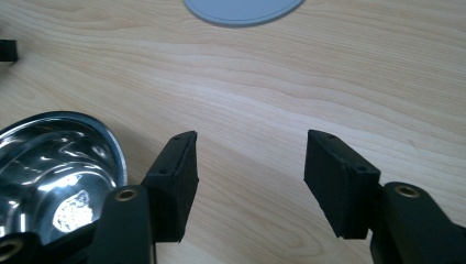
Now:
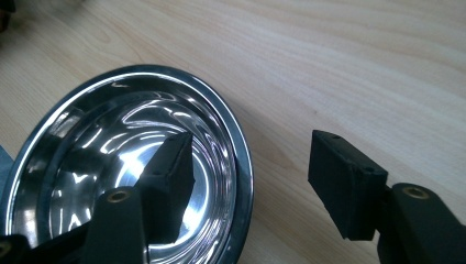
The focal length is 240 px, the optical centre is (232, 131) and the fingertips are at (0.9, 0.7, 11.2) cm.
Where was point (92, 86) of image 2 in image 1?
[6, 131]
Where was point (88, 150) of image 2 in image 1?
[9, 182]
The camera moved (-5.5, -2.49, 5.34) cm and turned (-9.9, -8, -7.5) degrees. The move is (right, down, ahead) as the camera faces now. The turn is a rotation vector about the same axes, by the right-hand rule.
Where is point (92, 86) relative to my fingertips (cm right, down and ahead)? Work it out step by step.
Same point in image 1: (6, 131)
Lens distortion: small, but the parallax is too slight for a reliable depth
Depth by eye ≈ 13.9 cm
Right of the camera = (x − centre x) × depth ÷ focal length = (92 − 232) × 13.9 ÷ 240 = -8.1 cm
Down from the camera = (y − centre y) × depth ÷ focal length = (86 − 131) × 13.9 ÷ 240 = -2.6 cm
From the fingertips = (right, down, depth) − fingertips = (-8.1, -2.6, 13.9) − (0.9, 0.7, 11.2) = (-9.0, -3.3, 2.7) cm
Would the fingertips close on that exact spot? no
